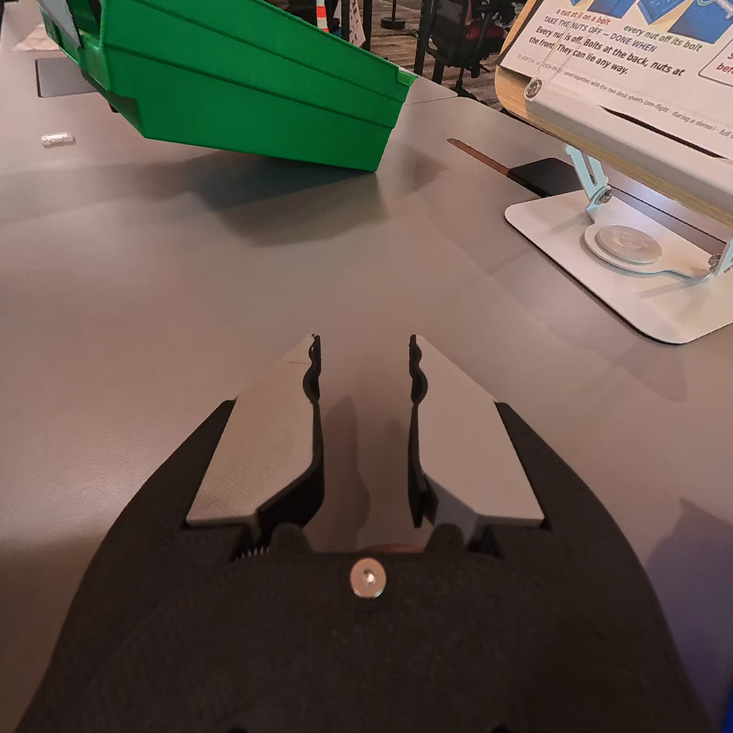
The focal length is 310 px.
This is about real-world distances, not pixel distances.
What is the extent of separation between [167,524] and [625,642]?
0.08 meters

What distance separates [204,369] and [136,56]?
215 mm

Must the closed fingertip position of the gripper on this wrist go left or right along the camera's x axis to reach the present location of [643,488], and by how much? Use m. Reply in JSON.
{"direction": "right", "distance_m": 0.172}

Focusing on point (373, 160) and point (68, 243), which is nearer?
point (68, 243)

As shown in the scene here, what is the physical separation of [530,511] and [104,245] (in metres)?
0.40

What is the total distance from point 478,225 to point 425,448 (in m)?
0.35

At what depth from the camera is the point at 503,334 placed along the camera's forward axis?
0.26 m

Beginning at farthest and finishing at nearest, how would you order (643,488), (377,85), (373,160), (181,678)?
(373,160) > (377,85) > (643,488) > (181,678)

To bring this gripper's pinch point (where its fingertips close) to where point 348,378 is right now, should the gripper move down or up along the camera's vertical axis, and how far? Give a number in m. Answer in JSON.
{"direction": "down", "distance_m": 0.023}

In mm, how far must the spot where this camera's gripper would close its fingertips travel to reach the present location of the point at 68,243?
338

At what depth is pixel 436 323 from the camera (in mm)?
260

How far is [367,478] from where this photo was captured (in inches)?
7.31

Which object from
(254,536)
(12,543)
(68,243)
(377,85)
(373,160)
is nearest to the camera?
(254,536)

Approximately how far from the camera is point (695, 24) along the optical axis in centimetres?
18.8

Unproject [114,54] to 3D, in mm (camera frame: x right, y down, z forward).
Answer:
(-164, -204, 201)

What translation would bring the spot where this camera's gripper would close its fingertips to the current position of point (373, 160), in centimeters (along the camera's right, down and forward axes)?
(0.9, -24.8, 23.9)

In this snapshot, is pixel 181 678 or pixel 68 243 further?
pixel 68 243

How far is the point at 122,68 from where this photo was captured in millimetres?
207

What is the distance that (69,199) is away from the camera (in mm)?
340

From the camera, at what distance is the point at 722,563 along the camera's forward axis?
16.8 cm

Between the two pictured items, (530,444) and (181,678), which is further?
(530,444)

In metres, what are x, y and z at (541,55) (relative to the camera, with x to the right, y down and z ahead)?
(0.141, -0.251, 0.248)

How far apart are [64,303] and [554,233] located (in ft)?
1.56

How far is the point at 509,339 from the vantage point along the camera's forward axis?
0.833 feet

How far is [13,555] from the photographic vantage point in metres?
0.16

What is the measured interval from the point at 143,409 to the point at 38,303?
152mm

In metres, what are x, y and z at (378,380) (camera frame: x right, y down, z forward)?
(0.009, 0.010, 0.226)
